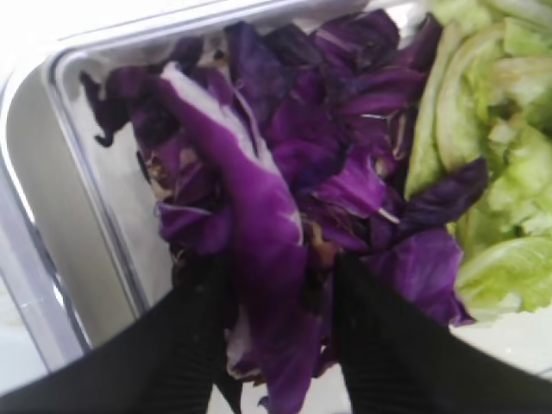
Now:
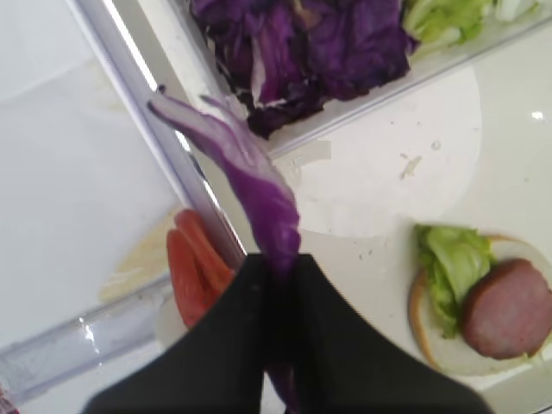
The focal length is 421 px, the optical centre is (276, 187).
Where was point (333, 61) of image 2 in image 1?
hidden
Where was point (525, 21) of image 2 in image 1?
out of view
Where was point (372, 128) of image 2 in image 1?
hidden
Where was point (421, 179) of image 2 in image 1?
out of view
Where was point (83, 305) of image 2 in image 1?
out of view
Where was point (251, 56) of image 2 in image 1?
[237, 314]
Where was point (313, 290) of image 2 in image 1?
on the gripper
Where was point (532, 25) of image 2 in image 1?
out of view
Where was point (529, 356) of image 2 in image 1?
out of view
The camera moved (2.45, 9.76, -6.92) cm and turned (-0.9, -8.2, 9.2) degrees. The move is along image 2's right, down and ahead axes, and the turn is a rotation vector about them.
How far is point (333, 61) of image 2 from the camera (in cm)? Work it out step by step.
In image 1: hidden, so can't triangulate
Estimated depth ~ 20.4 cm
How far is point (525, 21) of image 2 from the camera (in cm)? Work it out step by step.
In image 1: out of view, so can't triangulate
Estimated depth ~ 22.1 cm
